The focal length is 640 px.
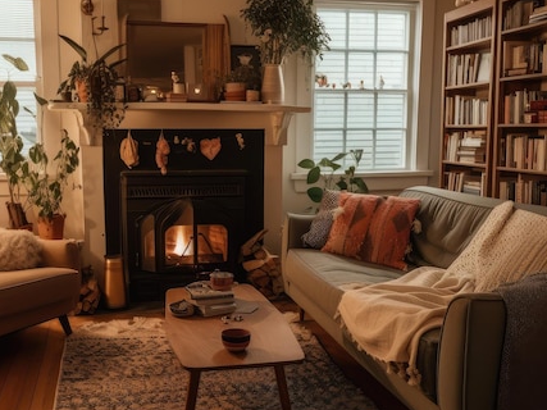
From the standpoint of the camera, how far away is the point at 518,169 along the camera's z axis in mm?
4346

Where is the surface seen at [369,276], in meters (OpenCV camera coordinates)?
(0.50, 0.37, 3.33)

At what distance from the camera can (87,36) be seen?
4.34 meters

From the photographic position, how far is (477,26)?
15.5ft

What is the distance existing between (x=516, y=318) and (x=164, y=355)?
1.96m

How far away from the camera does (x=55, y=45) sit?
181 inches

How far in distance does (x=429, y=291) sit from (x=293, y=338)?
0.63 m

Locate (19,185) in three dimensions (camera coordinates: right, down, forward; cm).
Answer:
(-184, -15, 453)

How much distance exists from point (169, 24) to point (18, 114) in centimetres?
131

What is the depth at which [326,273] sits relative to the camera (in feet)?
11.1

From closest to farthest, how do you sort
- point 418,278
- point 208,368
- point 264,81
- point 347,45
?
point 208,368, point 418,278, point 264,81, point 347,45

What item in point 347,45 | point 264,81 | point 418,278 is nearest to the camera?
point 418,278

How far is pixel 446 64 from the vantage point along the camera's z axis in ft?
16.8

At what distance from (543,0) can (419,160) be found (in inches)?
63.1

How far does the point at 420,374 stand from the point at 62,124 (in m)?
3.38

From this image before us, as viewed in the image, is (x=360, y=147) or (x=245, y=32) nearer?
(x=245, y=32)

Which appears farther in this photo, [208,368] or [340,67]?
[340,67]

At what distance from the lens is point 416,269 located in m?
3.31

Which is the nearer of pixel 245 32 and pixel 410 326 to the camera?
pixel 410 326

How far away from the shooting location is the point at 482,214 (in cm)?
332

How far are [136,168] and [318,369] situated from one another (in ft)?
6.61

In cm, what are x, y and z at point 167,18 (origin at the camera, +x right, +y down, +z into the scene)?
(-75, -130, 445)

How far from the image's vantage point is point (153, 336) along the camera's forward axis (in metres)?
3.70
